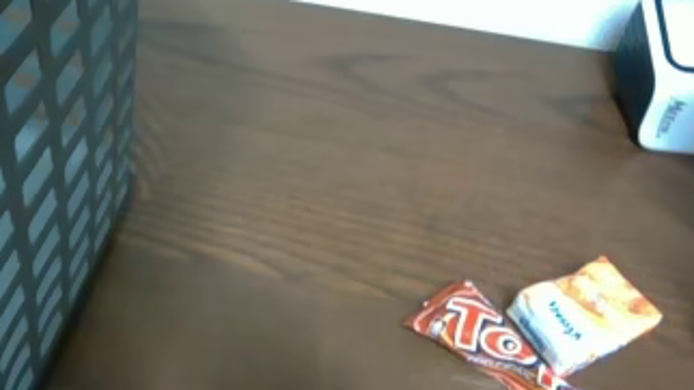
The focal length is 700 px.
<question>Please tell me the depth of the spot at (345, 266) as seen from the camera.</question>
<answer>The estimated depth of the spot at (345, 266) from the camera is 46.6 centimeters.</answer>
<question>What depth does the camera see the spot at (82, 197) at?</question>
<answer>The picture puts the spot at (82, 197) at a depth of 32.8 centimeters.</answer>
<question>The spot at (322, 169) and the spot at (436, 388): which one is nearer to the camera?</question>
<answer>Checking the spot at (322, 169) against the spot at (436, 388), the one with less depth is the spot at (436, 388).</answer>
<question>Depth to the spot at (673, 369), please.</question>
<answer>The camera is separated from the spot at (673, 369) by 45.1 centimeters.</answer>
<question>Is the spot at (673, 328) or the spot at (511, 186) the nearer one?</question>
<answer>Looking at the spot at (673, 328) and the spot at (511, 186), the camera sits closer to the spot at (673, 328).</answer>
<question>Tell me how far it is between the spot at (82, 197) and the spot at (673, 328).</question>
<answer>The spot at (82, 197) and the spot at (673, 328) are 37.5 centimeters apart.</answer>
